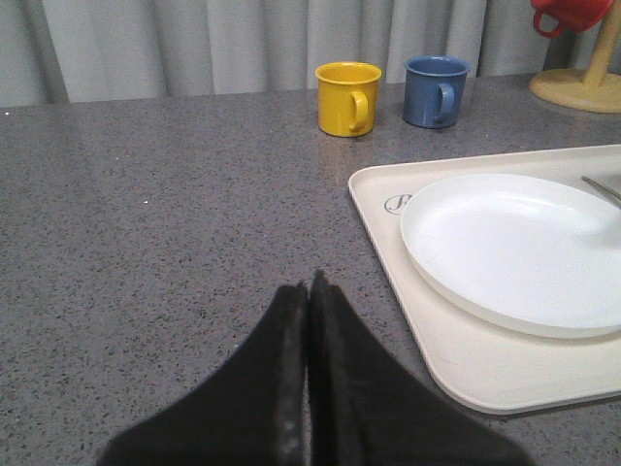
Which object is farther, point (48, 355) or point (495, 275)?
point (495, 275)

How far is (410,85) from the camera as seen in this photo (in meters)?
0.580

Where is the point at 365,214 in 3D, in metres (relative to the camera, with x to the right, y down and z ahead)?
(0.047, 0.002, 0.413)

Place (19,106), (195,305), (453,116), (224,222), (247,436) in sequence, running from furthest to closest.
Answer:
(19,106)
(453,116)
(224,222)
(195,305)
(247,436)

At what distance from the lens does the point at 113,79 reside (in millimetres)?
667

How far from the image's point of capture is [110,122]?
0.612 metres

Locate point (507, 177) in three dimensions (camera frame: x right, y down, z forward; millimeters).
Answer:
(184, -32, 448)

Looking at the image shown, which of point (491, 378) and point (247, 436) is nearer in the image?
point (247, 436)

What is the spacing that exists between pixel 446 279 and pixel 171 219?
0.789 ft

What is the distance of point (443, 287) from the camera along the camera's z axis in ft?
1.073

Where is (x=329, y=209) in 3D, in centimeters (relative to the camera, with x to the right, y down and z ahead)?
(1.7, -0.2, 44.0)

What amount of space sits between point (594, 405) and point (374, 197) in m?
0.242

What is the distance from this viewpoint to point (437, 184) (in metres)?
0.440

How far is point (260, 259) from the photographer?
14.86 inches

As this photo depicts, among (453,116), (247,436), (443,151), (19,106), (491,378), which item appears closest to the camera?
(247,436)

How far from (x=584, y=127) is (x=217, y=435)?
651 mm

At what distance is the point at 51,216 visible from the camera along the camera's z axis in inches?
17.00

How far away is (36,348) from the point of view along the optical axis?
0.305 m

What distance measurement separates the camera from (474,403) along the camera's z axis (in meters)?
0.257

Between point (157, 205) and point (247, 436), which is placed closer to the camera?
point (247, 436)

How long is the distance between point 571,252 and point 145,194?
0.379 metres

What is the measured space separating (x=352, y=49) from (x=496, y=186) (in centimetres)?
36.0

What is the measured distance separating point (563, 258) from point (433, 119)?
0.855 ft
